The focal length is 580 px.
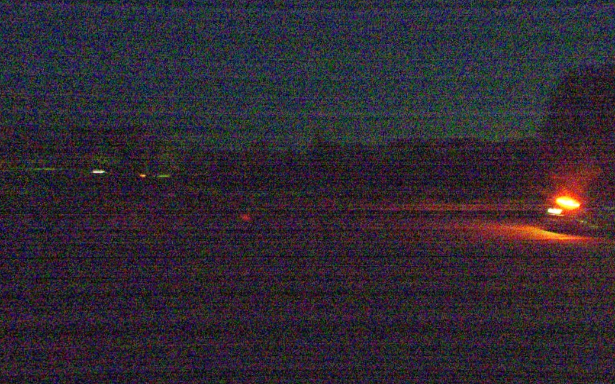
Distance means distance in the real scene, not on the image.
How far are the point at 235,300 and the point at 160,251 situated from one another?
6519 millimetres

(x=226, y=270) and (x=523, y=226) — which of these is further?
(x=523, y=226)

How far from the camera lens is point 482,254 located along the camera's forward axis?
14.4 m

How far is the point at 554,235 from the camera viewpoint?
1908cm

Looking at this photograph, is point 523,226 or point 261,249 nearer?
point 261,249

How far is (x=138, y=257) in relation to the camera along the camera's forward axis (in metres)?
14.1

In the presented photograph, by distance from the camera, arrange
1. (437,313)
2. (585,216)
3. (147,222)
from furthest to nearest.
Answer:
(147,222), (585,216), (437,313)

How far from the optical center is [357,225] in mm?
22887

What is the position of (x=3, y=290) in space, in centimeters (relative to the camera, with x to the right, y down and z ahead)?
(-454, 144, 921)

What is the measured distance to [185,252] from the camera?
14.5 metres

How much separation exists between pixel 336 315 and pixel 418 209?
1993cm

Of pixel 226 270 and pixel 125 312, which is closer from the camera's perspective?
pixel 125 312

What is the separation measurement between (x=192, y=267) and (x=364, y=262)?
12.8 ft

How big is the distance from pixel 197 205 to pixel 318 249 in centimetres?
1272

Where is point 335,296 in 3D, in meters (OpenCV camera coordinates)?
(0.44, 1.52, 8.80)

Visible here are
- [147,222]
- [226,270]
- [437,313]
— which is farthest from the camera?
[147,222]

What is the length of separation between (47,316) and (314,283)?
13.8ft

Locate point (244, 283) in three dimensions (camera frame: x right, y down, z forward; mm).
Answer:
(-1076, 1518, 10163)

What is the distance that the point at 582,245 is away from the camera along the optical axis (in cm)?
1522

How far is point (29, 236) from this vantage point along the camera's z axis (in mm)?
19327

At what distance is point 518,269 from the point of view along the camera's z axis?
12143 mm

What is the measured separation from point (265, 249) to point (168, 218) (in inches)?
487

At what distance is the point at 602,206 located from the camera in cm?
1970
